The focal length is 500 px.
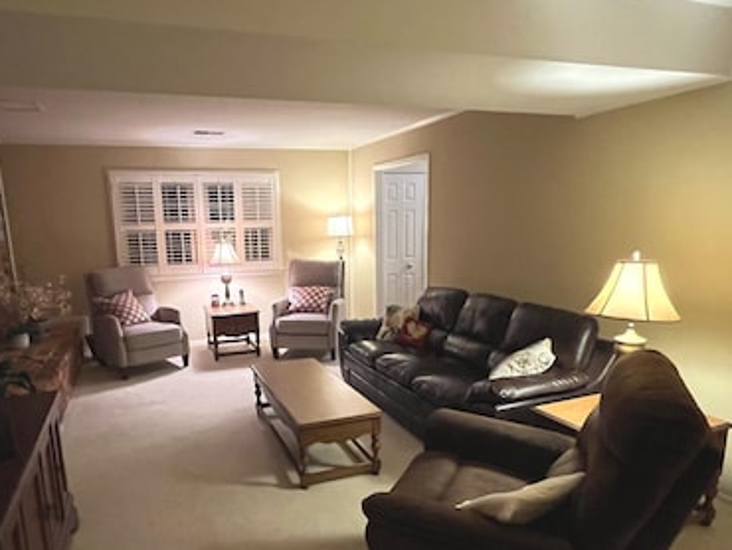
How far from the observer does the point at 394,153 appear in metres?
5.57

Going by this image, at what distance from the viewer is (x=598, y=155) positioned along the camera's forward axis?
3.35m

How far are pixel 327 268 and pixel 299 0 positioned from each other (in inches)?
161

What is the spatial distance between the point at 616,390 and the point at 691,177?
5.82ft

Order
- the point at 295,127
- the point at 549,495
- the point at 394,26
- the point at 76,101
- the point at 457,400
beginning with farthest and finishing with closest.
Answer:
the point at 295,127 → the point at 76,101 → the point at 457,400 → the point at 394,26 → the point at 549,495

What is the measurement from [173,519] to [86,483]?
0.70m

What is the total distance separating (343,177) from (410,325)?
9.66 ft

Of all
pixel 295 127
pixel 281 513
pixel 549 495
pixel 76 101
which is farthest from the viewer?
pixel 295 127

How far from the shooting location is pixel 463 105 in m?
2.92

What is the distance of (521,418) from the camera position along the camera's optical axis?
274 centimetres

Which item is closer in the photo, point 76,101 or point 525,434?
point 525,434

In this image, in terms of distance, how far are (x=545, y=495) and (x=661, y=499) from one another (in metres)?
0.29

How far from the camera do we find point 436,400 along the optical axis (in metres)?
3.04

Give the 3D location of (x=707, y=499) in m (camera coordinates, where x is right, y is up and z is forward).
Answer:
(1.57, -1.06, 2.40)

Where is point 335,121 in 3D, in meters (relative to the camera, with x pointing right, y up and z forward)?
(-0.32, 1.38, 4.78)

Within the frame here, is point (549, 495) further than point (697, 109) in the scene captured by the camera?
No

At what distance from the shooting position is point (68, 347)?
429 centimetres

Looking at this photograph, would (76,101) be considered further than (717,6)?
Yes

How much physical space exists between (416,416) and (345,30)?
230 centimetres

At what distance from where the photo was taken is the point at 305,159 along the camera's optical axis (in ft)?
20.8

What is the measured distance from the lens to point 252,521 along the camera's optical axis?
2338 mm

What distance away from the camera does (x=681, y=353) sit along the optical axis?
9.51ft

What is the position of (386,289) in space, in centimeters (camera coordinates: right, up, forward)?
(20, -21, 597)
